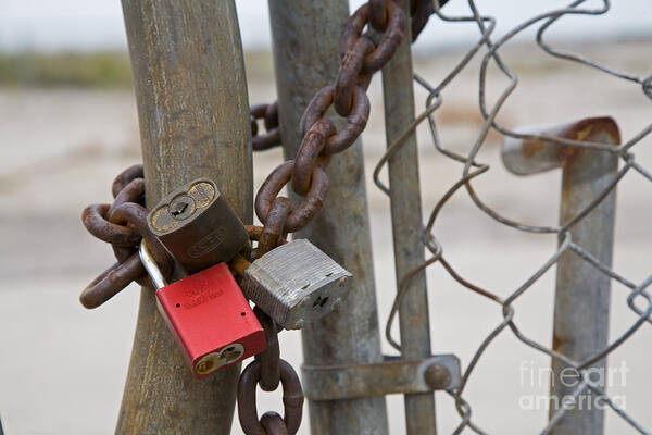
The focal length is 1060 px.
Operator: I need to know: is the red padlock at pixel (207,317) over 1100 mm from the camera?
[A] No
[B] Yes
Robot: A
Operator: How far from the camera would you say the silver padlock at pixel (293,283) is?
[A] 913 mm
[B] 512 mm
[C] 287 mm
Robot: B
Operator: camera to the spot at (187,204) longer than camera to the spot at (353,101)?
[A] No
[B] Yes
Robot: A
